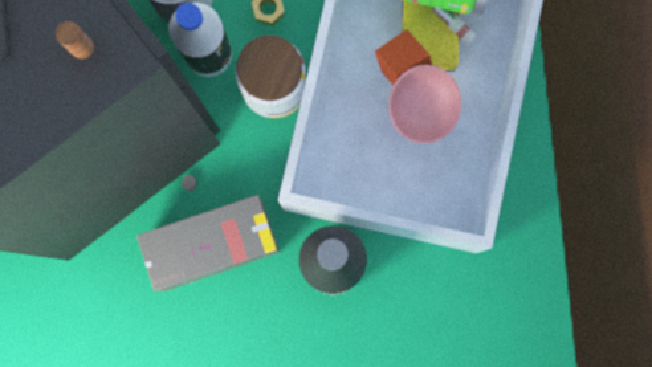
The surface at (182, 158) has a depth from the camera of 113 centimetres.
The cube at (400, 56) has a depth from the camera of 112 centimetres.
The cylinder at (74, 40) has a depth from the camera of 77 centimetres.
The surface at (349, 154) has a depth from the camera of 120 centimetres.
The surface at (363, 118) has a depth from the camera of 121 centimetres.
